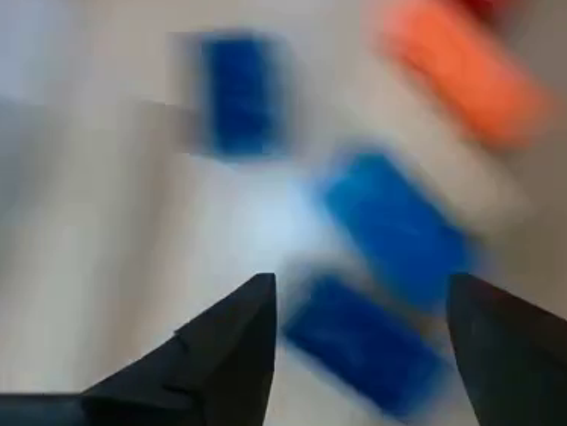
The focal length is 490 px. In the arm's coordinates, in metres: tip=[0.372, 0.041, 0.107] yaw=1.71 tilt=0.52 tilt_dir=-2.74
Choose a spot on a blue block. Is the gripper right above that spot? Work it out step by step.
Blue block: at (369, 349)
Where the gripper would land: (373, 293)
Gap right in the picture: about -0.002 m
Gap up in the picture: about -0.021 m
Picture right, in the arm's axes = (cos(yaw), sin(yaw)) = (cos(1.71), sin(1.71)) = (-0.139, 0.990)
Picture up, in the arm's axes = (-sin(yaw), cos(yaw)) = (-0.990, -0.139)
Move = gap right * picture right + gap up * picture up = -0.002 * (-0.139, 0.990) + (-0.021) * (-0.990, -0.139) = (0.021, 0.001) m
Target = tip + move = (0.372, 0.041) + (0.021, 0.001) = (0.393, 0.042) m
Length of the move = sqrt(0.021^2 + 0.001^2) = 0.021 m
Lined up (within 0.02 m)? 0.021 >= 0.02, so no
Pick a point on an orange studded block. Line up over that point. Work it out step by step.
Orange studded block: at (437, 40)
Where the gripper would land: (373, 293)
Gap right in the picture: about 0.026 m
Gap up in the picture: about 0.089 m
Picture right, in the arm's axes = (cos(yaw), sin(yaw)) = (cos(1.71), sin(1.71)) = (-0.139, 0.990)
Picture up, in the arm's axes = (-sin(yaw), cos(yaw)) = (-0.990, -0.139)
Move = gap right * picture right + gap up * picture up = 0.026 * (-0.139, 0.990) + 0.089 * (-0.990, -0.139) = (-0.092, 0.013) m
Target = tip + move = (0.372, 0.041) + (-0.092, 0.013) = (0.280, 0.054) m
Length of the move = sqrt((-0.092)^2 + 0.013^2) = 0.093 m
Lined up before moving (within 0.02 m)? 0.093 >= 0.02, so no
